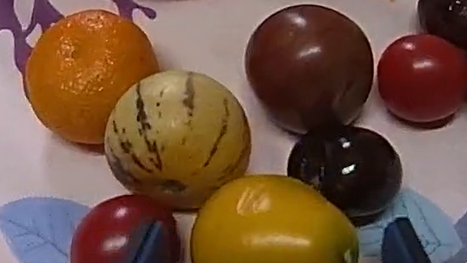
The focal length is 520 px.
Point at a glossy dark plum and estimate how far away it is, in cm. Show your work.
Position in the image: (345, 170)
Endpoints: (305, 134), (394, 199)
Span in pixels = sqrt((394 - 305)^2 + (199 - 134)^2) = 110 px
Physical span: about 3.1 cm
Distance = focal length * physical span / span in pixels = 520 * 3.1 / 110 = 14.7 cm
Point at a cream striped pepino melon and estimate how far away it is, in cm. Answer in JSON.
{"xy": [177, 138], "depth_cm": 12.8}
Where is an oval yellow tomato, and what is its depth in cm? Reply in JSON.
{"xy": [274, 256], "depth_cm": 11.6}
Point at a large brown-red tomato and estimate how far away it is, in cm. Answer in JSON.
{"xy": [309, 67], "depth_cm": 14.9}
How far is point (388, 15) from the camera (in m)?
0.198
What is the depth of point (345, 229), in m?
0.120
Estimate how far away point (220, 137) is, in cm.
13.3
